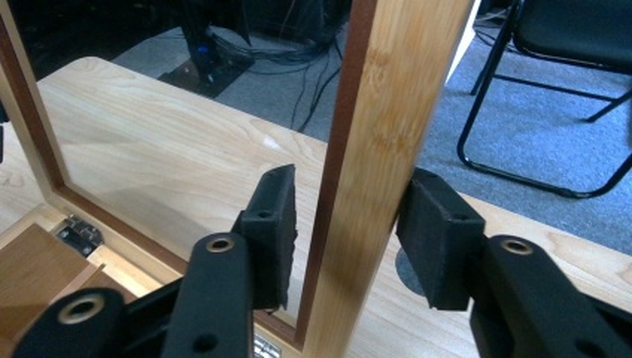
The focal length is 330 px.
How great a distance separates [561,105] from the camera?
1.239 m

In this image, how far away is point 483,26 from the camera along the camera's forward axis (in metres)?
1.590

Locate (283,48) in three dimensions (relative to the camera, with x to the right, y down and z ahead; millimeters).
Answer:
(-147, -606, 1507)

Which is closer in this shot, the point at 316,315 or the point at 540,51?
the point at 316,315

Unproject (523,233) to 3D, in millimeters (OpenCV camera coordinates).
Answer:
(177, 47, 273)

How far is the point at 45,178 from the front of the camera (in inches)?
8.12

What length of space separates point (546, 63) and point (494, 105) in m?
0.405

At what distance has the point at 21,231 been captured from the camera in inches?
8.29

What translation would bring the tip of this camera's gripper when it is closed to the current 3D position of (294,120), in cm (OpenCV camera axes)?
(-9.2, -23.6, 116.0)

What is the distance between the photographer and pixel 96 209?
0.670 feet

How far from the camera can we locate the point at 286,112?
130.0 cm

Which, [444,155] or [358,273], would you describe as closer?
[358,273]

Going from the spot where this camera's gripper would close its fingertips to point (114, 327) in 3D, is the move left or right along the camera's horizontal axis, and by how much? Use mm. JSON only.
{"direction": "left", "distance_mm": 41}

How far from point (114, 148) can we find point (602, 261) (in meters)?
0.476

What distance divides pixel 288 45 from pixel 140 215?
1392 mm

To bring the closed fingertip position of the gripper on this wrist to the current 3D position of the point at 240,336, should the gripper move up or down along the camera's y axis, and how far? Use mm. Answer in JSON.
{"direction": "down", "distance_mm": 17}

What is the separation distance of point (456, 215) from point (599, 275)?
26.6cm

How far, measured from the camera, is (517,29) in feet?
2.639

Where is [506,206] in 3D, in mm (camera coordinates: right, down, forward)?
(582, 86, 985)

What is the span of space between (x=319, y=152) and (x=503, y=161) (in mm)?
978

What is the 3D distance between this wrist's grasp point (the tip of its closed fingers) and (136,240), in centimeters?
13.9

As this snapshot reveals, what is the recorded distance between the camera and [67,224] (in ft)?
0.702

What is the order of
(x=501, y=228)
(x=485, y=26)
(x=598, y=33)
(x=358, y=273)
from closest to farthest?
(x=358, y=273)
(x=501, y=228)
(x=598, y=33)
(x=485, y=26)

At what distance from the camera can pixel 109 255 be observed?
19.7 cm

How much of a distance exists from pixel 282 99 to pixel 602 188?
1123 millimetres

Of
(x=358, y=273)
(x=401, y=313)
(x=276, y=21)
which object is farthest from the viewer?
(x=276, y=21)

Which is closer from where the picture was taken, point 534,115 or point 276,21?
point 534,115
